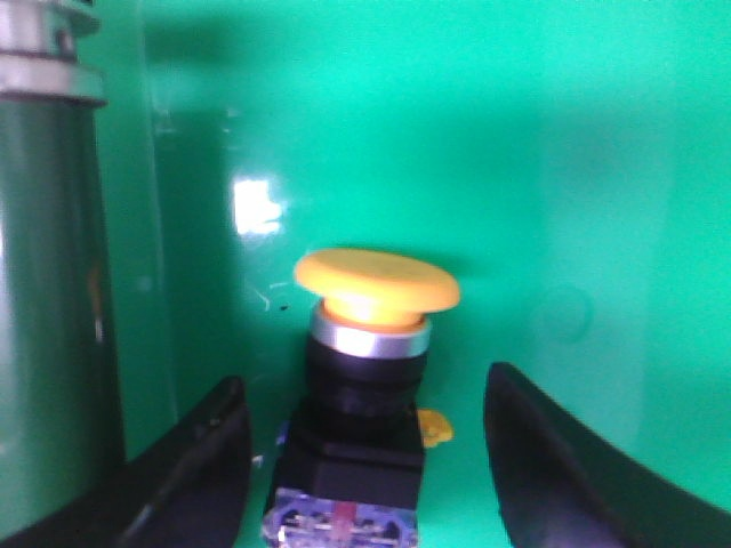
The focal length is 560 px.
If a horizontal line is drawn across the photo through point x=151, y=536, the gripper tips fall above it.
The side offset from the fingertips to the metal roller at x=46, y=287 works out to 50 mm left.
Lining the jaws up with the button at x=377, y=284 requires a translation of 0 mm right and 24 mm up.
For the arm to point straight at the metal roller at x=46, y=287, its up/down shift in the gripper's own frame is 37 mm up.
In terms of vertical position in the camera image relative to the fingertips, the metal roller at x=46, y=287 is further up.
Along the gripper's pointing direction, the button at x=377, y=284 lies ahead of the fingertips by 13 mm.
